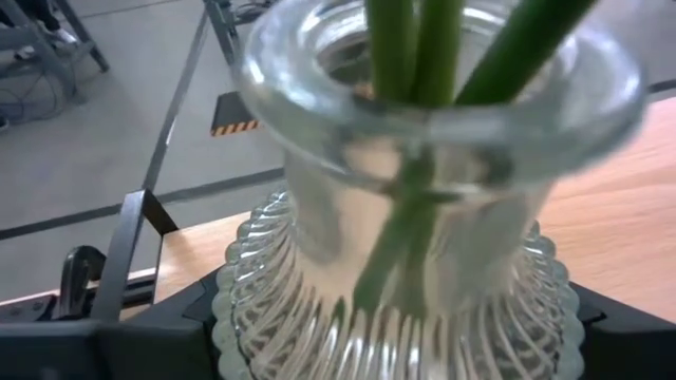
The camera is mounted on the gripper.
Looking through the camera, point (152, 314) is about 6 cm away.
The distance between the lens and point (599, 224) is 17 cm.
Measured in 3D, the distance from point (599, 224) to point (152, 314) is 20 cm.
In the real scene, point (71, 163) and point (136, 16) are separated by 238 cm, point to point.
From the viewpoint of this photo, point (38, 48) is 235 cm away.
Point (214, 306) and point (38, 48) are 325 cm apart.
The range from the camera to point (71, 163) is 203 cm.
In this image, the depth of point (200, 257) is roughly 20 cm.
